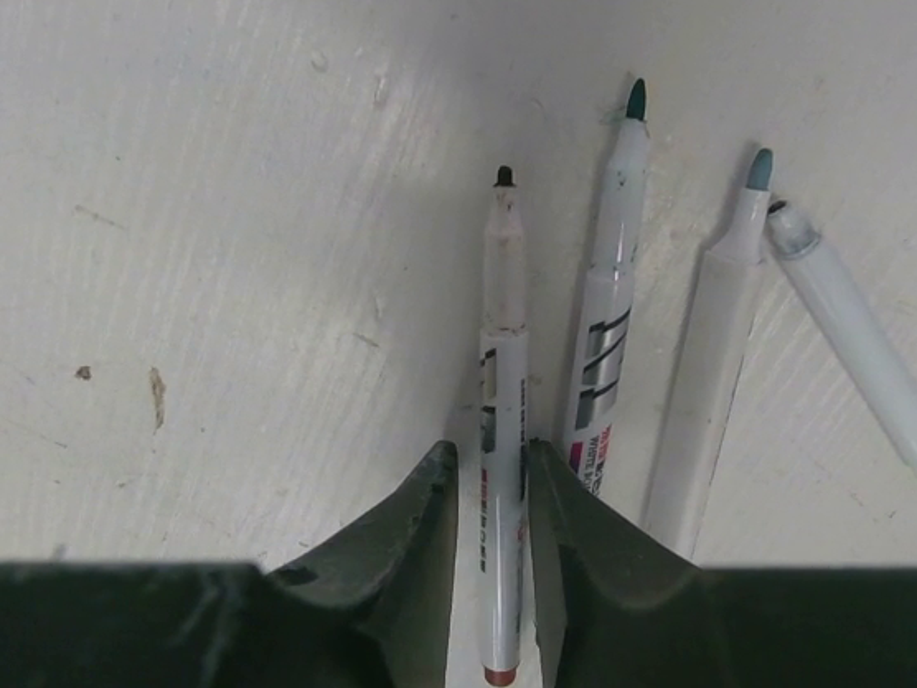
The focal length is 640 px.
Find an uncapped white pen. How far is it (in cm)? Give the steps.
Pixel: (498, 344)
Edges: (479, 426), (525, 426)
Apparent size = 525 - 479 = 46 px
True size ~ 1.0 cm
Depth = focal length * true size / apparent size = 640 * 1.0 / 46 = 13.9 cm
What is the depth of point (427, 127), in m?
0.12
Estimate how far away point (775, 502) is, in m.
0.16
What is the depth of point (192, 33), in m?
0.12
